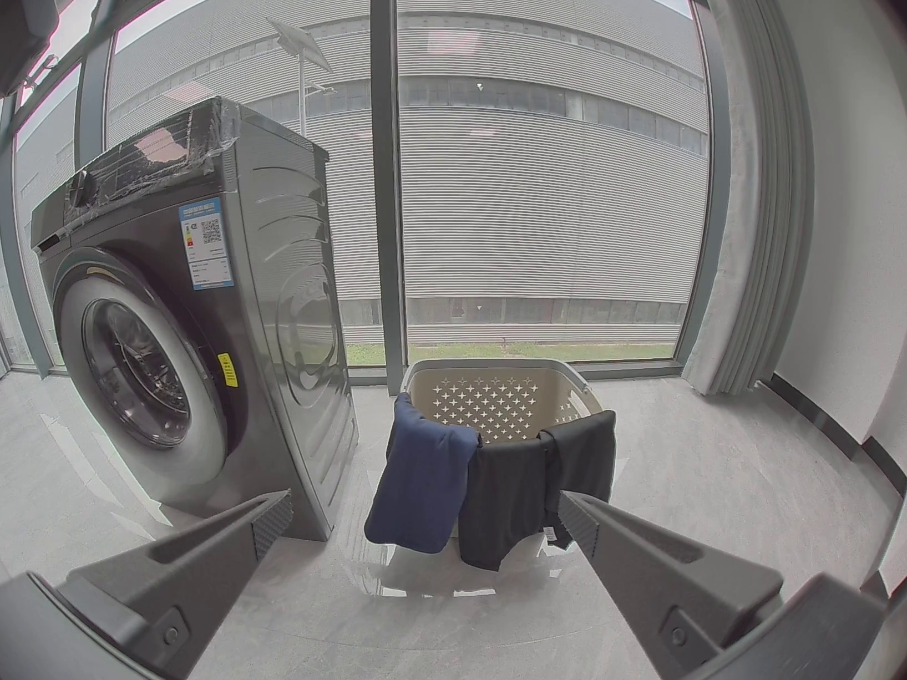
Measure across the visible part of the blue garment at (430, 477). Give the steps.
Real size ≈ 13.5 cm
Edge pixels: (386, 467), (466, 486)
Size in the image = sqrt((466 - 386)^2 + (486 - 467)^2) = 82 px
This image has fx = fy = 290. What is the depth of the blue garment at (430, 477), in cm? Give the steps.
Depth = focal length * real size / size in the image = 290 * 13.5 / 82 = 47.7 cm
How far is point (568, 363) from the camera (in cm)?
125.3
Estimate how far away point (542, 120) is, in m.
0.832
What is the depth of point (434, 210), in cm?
99.7
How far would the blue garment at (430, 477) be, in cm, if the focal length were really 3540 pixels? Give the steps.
Depth = focal length * real size / size in the image = 3540 * 13.5 / 82 = 582.8 cm
